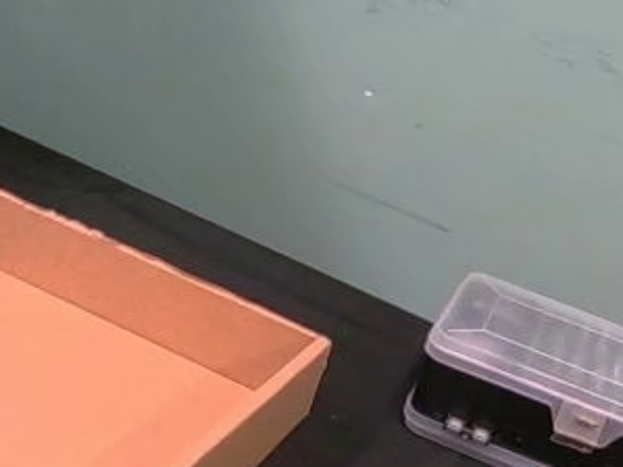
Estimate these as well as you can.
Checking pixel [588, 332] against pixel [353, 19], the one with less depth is pixel [588, 332].
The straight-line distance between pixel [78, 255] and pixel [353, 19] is 16.6 in.
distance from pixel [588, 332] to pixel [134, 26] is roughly 23.7 in
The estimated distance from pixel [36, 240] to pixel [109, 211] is 4.0 in.
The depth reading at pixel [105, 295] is 15.4 in.
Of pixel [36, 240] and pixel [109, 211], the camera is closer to pixel [36, 240].
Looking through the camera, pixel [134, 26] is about 33.5 in away.
